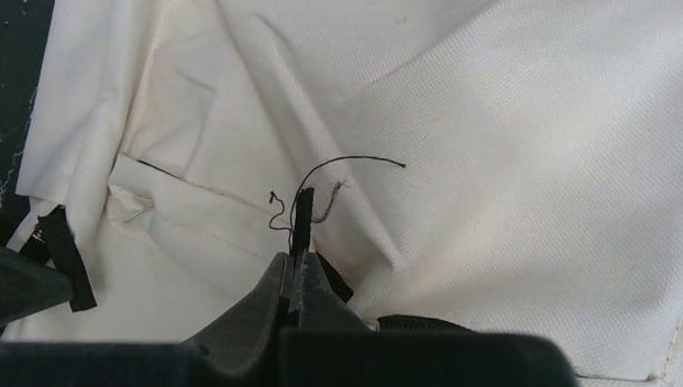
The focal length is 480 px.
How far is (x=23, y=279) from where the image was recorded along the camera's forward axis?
18.3 centimetres

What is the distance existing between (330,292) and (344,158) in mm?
87

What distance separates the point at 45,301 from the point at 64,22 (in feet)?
0.428

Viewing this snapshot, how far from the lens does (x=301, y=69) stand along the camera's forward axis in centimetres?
19.0

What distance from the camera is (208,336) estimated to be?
3.13 inches

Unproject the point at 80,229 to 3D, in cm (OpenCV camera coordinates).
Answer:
(-11.7, 1.6, 20.7)

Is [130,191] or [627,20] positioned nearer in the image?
[627,20]

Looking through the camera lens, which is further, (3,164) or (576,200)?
(3,164)

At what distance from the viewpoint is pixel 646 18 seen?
175 mm

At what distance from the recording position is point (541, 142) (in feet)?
0.581

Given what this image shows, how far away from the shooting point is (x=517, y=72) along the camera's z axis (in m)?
0.175

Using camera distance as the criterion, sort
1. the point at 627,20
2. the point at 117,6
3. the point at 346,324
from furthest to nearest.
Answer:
the point at 117,6, the point at 627,20, the point at 346,324

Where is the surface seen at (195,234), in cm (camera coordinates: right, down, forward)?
(-6.4, 1.8, 20.4)

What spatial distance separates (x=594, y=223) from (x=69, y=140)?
22.5 cm

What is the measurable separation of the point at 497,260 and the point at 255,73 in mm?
121

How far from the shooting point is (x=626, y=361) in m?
0.175

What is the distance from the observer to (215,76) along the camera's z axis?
0.206 meters

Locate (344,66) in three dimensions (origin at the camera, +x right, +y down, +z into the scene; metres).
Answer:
(0.001, -0.049, 0.185)

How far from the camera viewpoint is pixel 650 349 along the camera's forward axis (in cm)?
17.6

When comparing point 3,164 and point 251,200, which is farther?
point 3,164

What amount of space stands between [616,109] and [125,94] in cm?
19.9

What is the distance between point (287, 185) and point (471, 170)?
0.239 ft

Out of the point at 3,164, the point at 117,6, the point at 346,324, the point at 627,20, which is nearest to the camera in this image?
the point at 346,324
